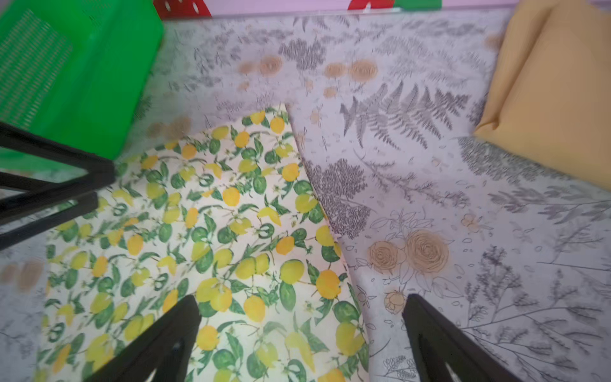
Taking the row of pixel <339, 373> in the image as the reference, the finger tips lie above it.
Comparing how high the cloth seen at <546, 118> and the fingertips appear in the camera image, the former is higher.
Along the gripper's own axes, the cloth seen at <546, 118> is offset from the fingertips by 24.2 centimeters right, 5.0 centimeters up and 15.8 centimeters forward.
